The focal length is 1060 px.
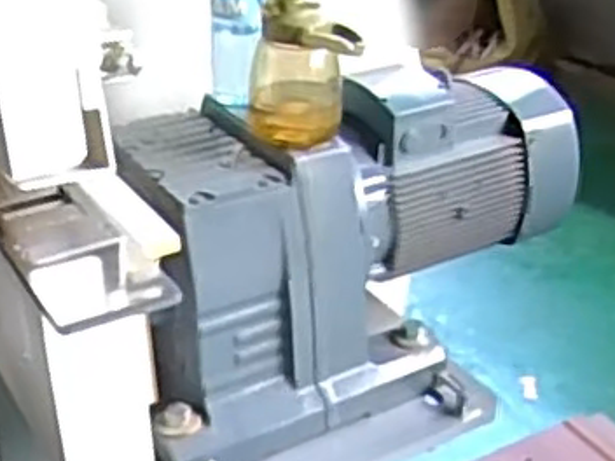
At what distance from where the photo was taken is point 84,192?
1.295m

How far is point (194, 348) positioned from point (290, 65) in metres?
0.396

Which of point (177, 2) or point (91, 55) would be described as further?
point (177, 2)

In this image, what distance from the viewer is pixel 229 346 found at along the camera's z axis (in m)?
1.419

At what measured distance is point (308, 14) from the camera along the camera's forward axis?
53.07 inches

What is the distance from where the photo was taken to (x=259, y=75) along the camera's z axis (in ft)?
4.714

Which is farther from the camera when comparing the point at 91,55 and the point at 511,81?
the point at 511,81

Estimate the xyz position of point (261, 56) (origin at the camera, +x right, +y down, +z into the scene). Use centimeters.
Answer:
(-6.2, -23.4, 144.0)

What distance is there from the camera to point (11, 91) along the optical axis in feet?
3.902

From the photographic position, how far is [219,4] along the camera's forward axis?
1.488m

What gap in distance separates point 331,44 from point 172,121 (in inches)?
13.11

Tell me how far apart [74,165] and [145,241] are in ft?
0.399

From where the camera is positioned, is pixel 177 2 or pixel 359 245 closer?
pixel 359 245

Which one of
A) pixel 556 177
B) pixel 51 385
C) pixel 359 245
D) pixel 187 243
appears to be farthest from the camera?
pixel 556 177

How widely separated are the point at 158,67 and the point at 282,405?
0.602 m

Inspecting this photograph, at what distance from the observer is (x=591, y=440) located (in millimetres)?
931

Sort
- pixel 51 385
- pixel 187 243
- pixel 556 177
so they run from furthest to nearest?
pixel 556 177, pixel 187 243, pixel 51 385

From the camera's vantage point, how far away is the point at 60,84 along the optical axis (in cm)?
121.7

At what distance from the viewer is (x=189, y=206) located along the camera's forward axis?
4.353ft

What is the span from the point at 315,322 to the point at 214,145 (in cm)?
28.2

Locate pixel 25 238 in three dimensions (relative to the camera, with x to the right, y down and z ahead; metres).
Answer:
(-0.344, 0.010, 1.314)

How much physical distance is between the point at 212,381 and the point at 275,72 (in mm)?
423

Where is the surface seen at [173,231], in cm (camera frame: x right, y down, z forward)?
(-15.9, 0.1, 127.0)
